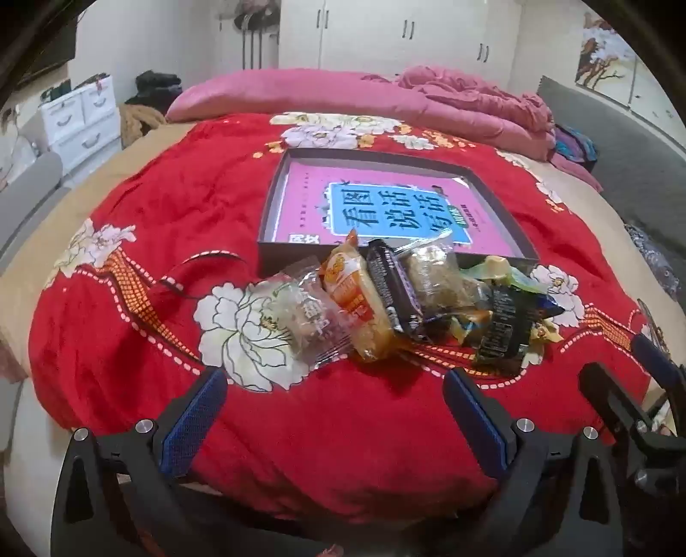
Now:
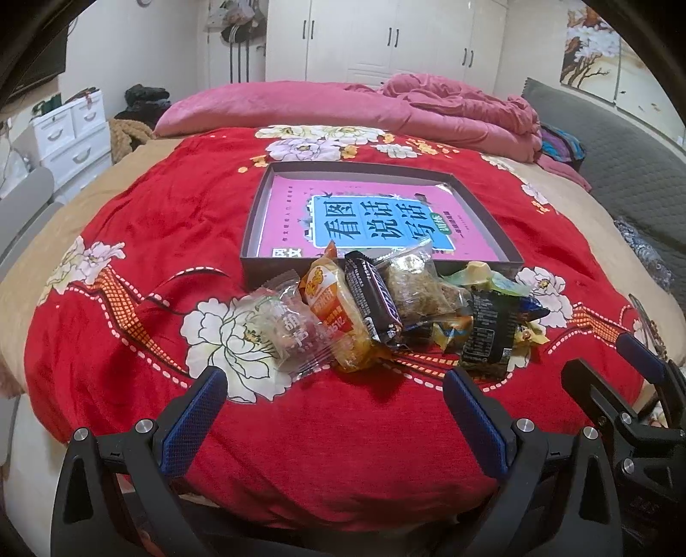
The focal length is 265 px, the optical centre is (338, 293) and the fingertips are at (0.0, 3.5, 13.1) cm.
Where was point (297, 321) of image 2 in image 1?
[318, 309]
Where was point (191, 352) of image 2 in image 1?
[204, 338]
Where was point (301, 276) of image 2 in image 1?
[321, 263]
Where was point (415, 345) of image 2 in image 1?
[433, 337]
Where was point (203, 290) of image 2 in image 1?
[217, 274]
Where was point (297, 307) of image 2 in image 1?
[318, 294]
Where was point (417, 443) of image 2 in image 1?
[432, 436]
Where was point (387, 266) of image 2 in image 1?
[408, 256]
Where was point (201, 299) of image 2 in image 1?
[216, 284]
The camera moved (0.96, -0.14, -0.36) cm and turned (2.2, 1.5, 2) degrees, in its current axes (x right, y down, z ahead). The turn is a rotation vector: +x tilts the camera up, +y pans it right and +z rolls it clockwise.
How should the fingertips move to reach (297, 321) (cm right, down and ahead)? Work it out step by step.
In image 1: (318, 309)
Lens distortion: small
Without the rotation = (318, 309) rotated by (-2.2, -1.5, -2) degrees = (312, 320)
Parallax in x = 312 - 297 = 15 px
Pixels from centre = 312 - 338 = -26 px
Depth = (focal length * move right - pixels from centre * move ahead) / parallax = (265 * 0.96 - (-26) * (-0.36)) / 15 = (254.4 - 9.36) / 15 = 245.04 / 15 = 16.3 cm
Right of the camera = (x - centre x) * depth / focal length = (297 - 338) * 16.3 / 265 = -2.5 cm
Down from the camera = (y - centre y) * depth / focal length = (321 - 293) * 16.3 / 265 = 1.7 cm
From the fingertips = (right, down, depth) - fingertips = (-2.5, 1.7, 16.3) - (0.0, 3.5, 13.1) = (-2.5, -1.8, 3.2) cm
Between the fingers? no
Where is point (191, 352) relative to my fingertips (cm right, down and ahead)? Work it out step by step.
In image 1: (204, 338)
Lens distortion: too large to triangulate
Estimated depth ~ 17.2 cm
Right of the camera ~ -10.9 cm
Down from the camera ~ 4.3 cm
From the fingertips = (right, down, depth) - fingertips = (-10.9, 4.3, 17.2) - (0.0, 3.5, 13.1) = (-10.9, 0.8, 4.1) cm
Between the fingers? no
